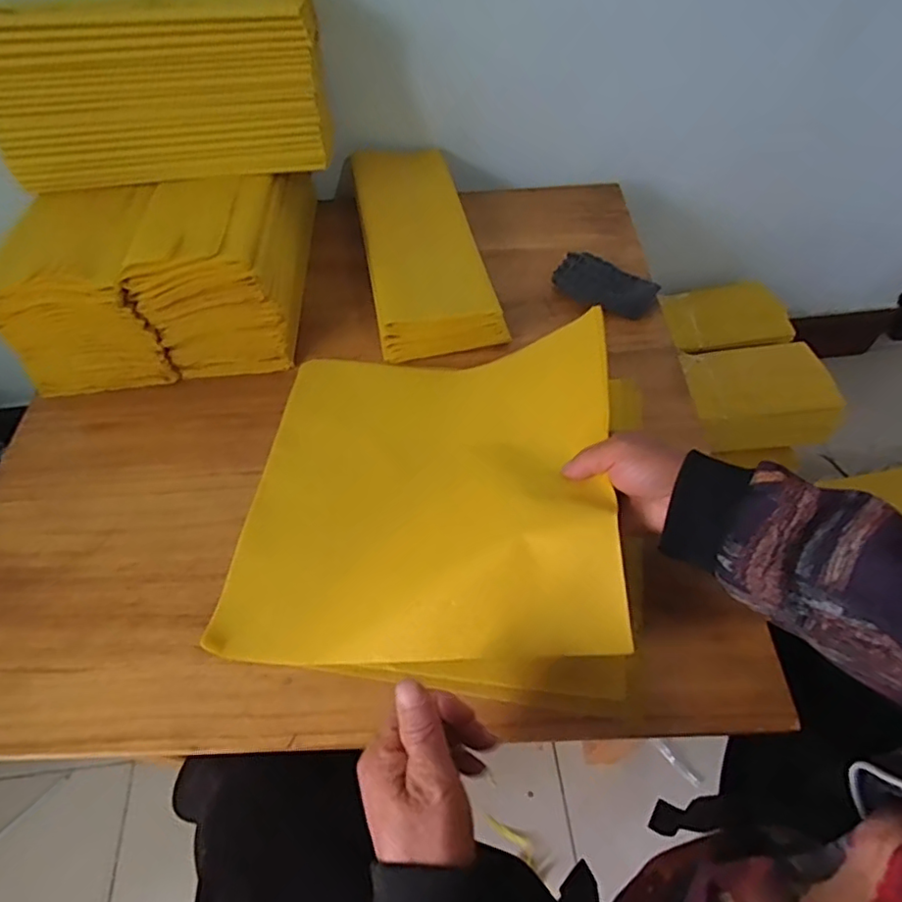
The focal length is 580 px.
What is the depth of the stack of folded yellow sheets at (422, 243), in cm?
66.1
